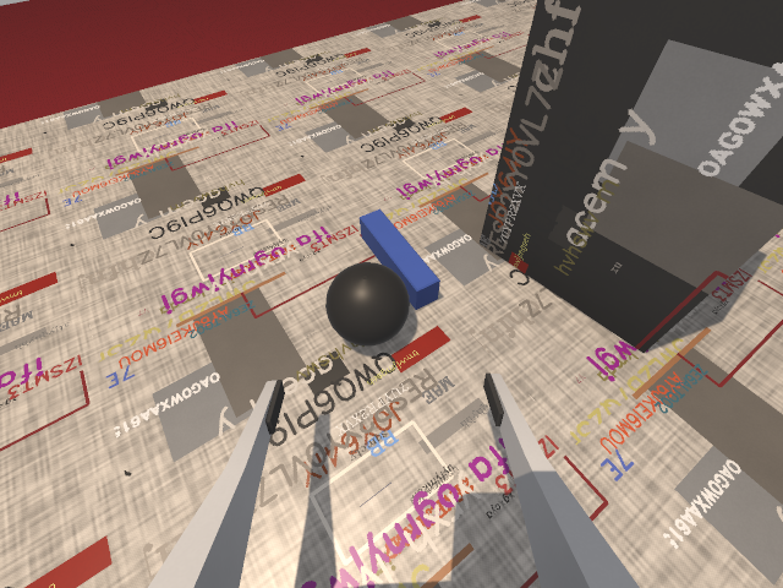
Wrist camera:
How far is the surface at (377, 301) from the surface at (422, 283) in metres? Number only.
0.039
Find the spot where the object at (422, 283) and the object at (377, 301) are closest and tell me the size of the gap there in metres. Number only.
0.006
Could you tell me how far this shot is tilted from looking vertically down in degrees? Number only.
37
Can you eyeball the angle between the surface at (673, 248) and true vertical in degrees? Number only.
0
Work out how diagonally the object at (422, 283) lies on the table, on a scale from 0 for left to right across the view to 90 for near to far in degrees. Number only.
60
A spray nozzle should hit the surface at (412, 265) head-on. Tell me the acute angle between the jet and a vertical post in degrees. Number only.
0
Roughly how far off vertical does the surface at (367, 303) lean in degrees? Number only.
56
